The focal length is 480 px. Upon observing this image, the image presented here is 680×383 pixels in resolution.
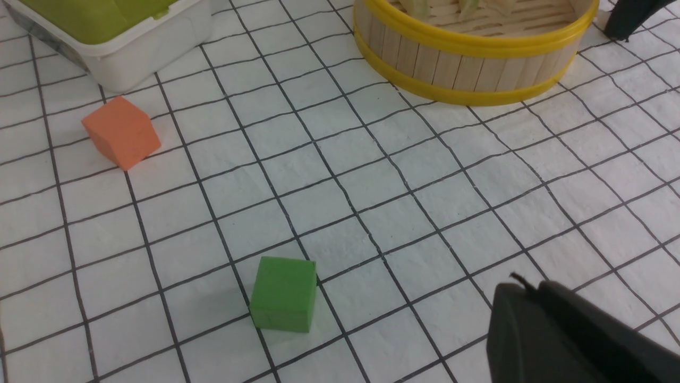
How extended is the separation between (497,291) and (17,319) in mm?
319

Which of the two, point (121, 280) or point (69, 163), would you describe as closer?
point (121, 280)

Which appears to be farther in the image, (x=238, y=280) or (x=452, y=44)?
(x=452, y=44)

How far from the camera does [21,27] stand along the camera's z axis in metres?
0.481

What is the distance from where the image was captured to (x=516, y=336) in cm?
9.4

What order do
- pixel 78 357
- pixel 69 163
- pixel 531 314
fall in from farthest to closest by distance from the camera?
pixel 69 163 > pixel 78 357 > pixel 531 314

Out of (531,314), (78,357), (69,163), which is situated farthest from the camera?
(69,163)

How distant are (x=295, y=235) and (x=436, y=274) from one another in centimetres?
10.6

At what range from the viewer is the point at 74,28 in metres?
0.384

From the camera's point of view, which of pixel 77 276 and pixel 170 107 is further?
pixel 170 107

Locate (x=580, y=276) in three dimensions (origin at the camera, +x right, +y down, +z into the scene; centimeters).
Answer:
(17.1, 5.8, 34.9)

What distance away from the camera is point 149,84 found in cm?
43.9

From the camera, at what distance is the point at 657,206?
1.275 ft

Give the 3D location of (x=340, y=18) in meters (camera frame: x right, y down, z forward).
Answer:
(-0.003, -0.190, 0.512)

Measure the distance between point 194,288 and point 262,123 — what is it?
159 millimetres

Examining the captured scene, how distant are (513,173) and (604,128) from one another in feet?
0.358

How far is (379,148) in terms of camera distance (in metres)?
0.410

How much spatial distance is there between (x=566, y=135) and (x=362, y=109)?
7.22 inches

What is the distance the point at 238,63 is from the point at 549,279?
1.095 ft

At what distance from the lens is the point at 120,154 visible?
36.9cm

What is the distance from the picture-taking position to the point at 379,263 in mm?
346

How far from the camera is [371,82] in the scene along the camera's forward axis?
457 millimetres

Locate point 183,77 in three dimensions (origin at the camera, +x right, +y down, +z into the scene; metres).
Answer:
(-0.149, -0.112, 0.448)
